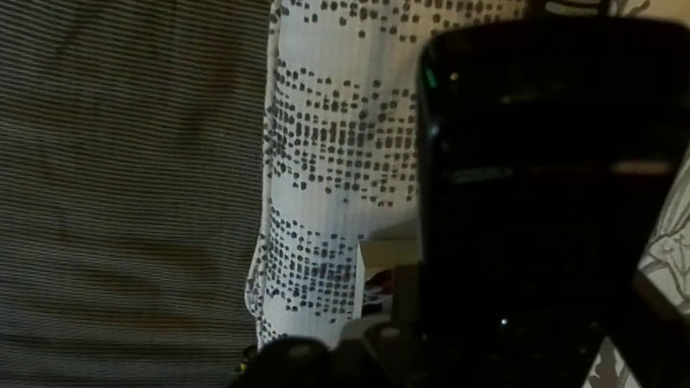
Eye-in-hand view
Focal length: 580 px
far object the patterned pillow at [346, 116] vs the held remote at [552, 179]	patterned pillow
more remote of the point at [406, 43] and the point at [231, 132]	point at [231, 132]
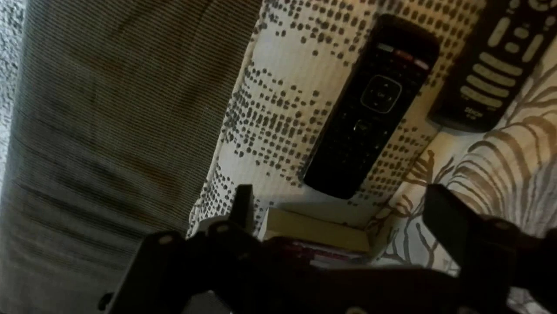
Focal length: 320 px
far object the point at [99, 176] vs the thick book at [315, 228]	point at [99, 176]
more remote of the shorter remote at [369, 109] and the point at [141, 45]	point at [141, 45]
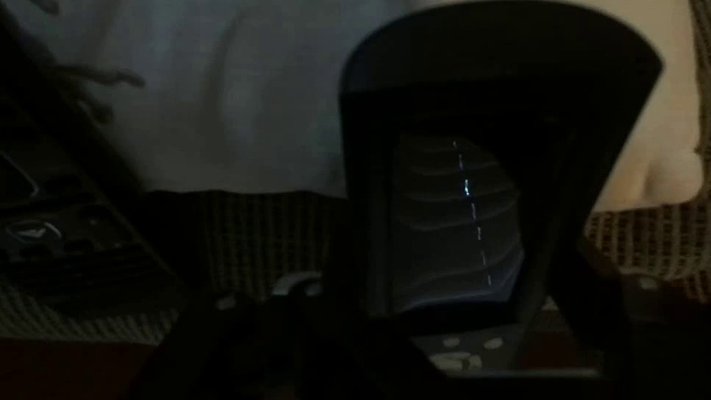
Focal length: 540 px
far object the point at [661, 293] vs the point at [628, 121]	point at [661, 293]
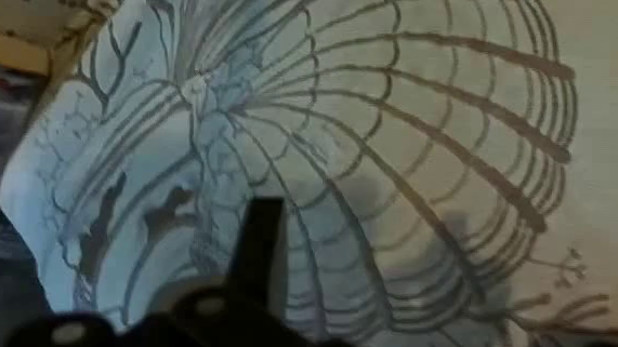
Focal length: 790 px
far object the point at [246, 112] vs the point at [529, 258]	point at [246, 112]
